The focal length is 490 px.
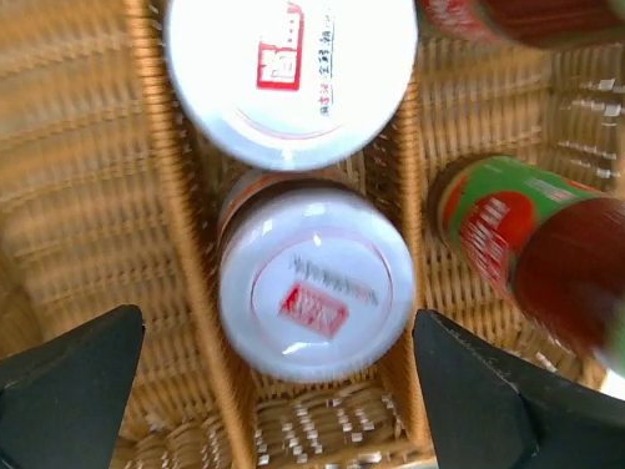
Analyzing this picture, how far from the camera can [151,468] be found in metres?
0.247

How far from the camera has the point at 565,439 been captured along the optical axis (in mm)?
65

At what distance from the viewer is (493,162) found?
0.224m

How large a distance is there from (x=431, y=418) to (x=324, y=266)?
52 millimetres

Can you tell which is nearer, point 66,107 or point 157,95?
point 157,95

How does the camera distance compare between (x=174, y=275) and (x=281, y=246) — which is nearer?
(x=281, y=246)

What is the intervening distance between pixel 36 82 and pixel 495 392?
0.665ft

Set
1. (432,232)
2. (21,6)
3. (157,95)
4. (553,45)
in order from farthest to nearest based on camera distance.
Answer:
(432,232)
(21,6)
(157,95)
(553,45)

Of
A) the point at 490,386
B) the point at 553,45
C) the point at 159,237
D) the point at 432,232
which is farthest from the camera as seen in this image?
the point at 432,232

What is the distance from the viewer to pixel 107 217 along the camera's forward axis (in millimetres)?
223

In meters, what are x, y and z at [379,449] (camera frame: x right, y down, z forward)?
(0.034, 0.109, 0.243)

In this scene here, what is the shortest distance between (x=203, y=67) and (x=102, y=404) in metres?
0.086

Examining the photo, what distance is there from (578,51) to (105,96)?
203 mm

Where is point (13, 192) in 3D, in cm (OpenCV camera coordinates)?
(-13.2, -1.8, 21.0)

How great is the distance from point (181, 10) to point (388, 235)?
0.267 ft

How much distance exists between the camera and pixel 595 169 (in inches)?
8.63

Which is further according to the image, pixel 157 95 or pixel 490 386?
pixel 157 95

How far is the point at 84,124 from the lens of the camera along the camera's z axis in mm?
206

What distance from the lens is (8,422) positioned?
79mm

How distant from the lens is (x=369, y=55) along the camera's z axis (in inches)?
4.94

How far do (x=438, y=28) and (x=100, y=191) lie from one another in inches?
6.09

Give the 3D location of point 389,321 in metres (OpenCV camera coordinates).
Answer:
(0.025, 0.028, 0.159)

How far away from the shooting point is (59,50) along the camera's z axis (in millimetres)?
194
